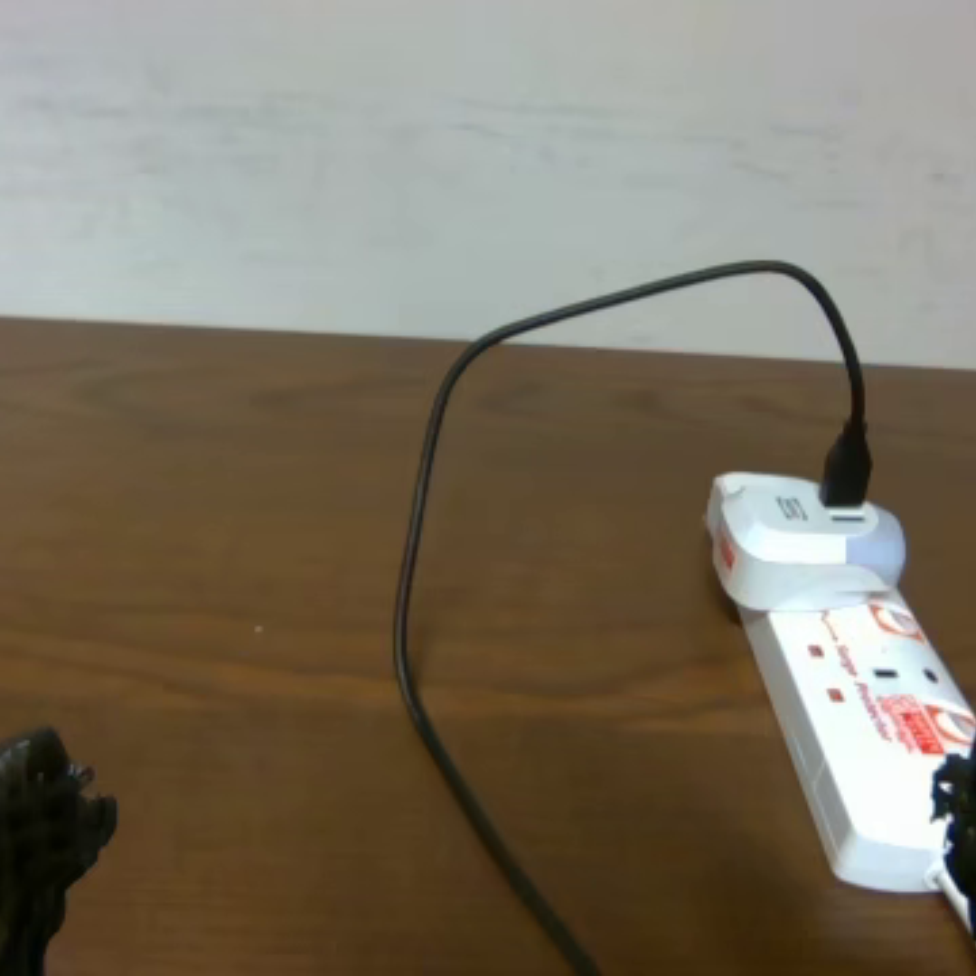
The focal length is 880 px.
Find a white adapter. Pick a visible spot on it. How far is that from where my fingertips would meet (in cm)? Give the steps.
Where the fingertips would meet: pixel (499, 806), depth ≈ 9.5 cm
White adapter: pixel (874, 714), depth ≈ 29.5 cm
Forward = object depth − fingertip depth = 29.5 − 9.5 = 20.0 cm
Right of the fingertips ≈ 12.6 cm
Down from the fingertips ≈ 4.3 cm
Distance = √(forward² + right² + down²) = √(20.0² + 12.6² + 4.3²) = 24.0 cm
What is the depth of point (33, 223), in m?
0.572
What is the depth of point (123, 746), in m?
0.295
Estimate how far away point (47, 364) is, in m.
0.542
